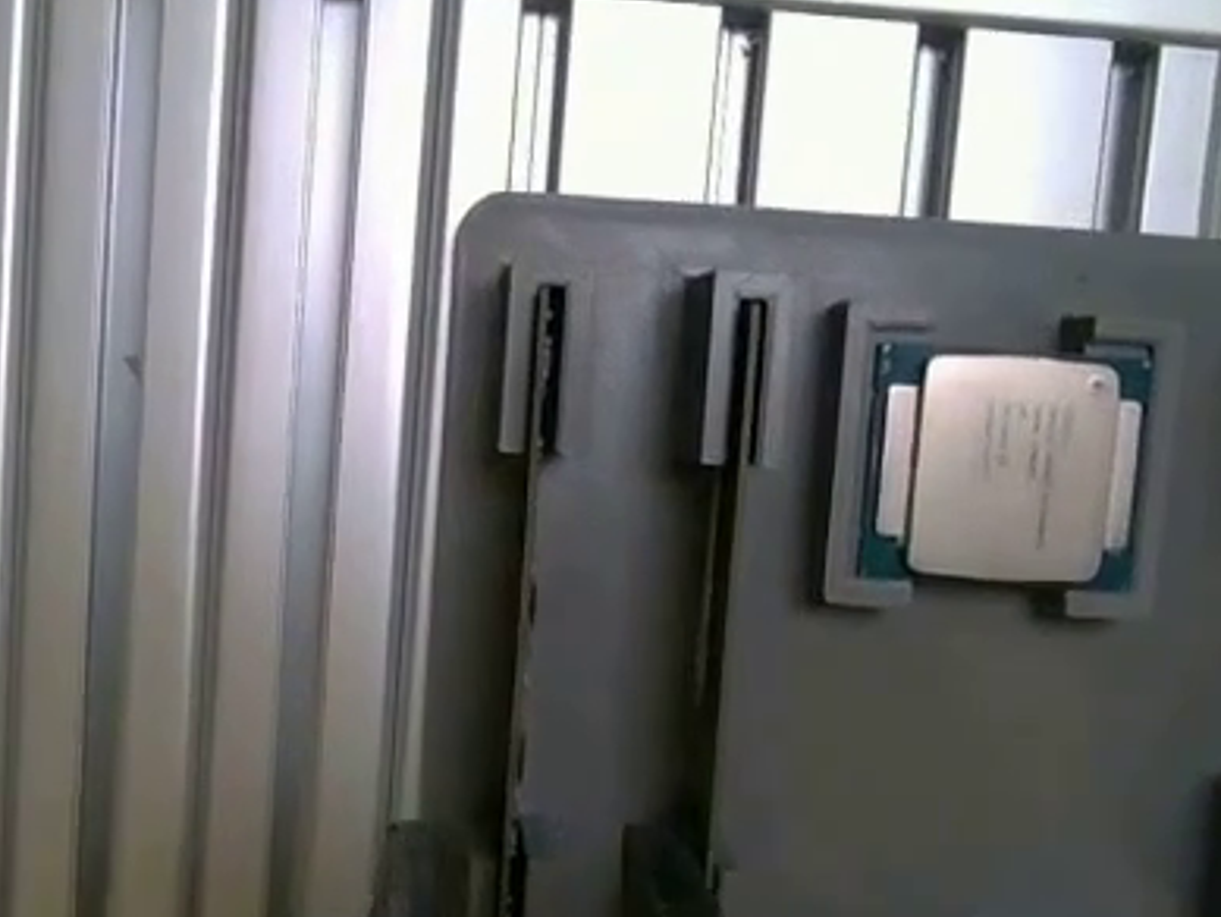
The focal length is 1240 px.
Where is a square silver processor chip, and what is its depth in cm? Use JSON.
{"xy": [1012, 475], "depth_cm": 23.1}
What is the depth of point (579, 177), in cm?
24.7
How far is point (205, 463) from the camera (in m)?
0.252
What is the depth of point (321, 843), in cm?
25.7
